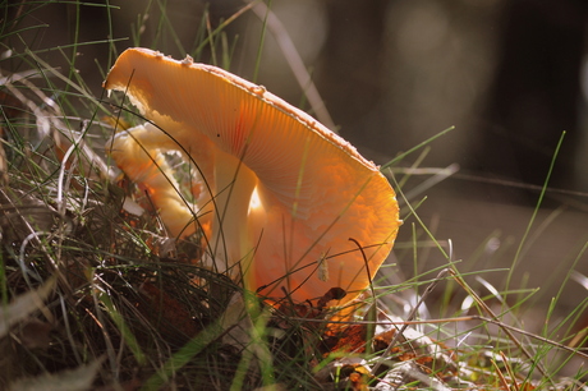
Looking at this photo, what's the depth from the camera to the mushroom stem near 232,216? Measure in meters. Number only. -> 0.297
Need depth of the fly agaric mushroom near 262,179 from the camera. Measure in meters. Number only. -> 0.291
